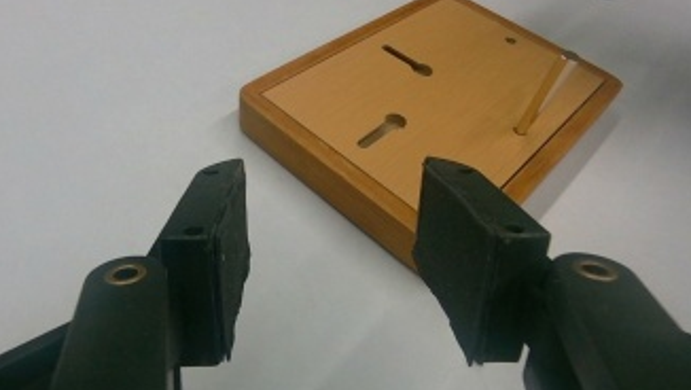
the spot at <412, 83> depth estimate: 23 cm
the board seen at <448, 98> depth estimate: 23 cm
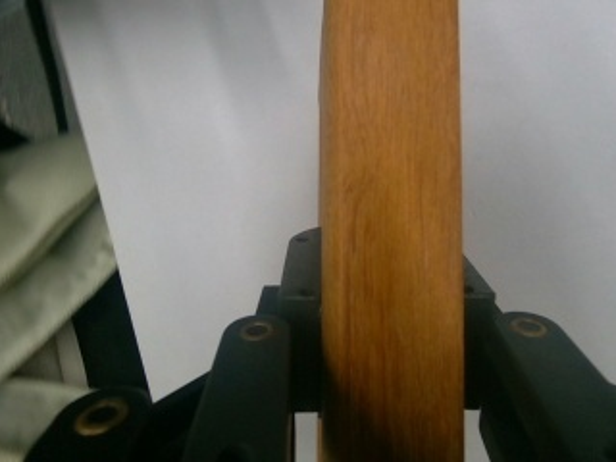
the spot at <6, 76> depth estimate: 118 cm
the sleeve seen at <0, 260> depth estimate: 29 cm
